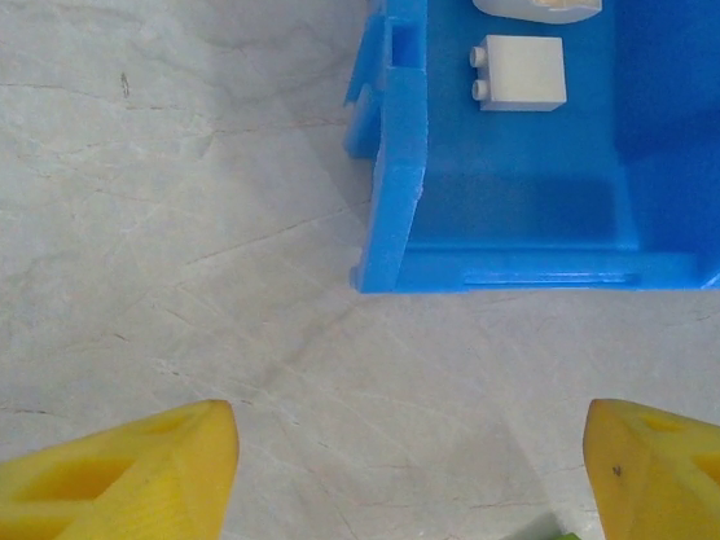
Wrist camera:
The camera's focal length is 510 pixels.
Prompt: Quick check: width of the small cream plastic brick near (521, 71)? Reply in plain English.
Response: It's about 4.1 centimeters across.

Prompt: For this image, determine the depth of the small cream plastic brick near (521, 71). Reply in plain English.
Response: Roughly 23.7 centimeters.

